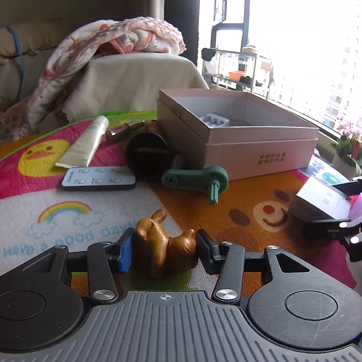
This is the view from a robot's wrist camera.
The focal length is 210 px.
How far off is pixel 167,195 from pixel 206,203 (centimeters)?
4.1 centimeters
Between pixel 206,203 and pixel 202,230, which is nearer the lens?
Pixel 202,230
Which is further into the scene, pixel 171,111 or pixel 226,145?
Pixel 171,111
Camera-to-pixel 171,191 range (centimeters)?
21.9 centimeters
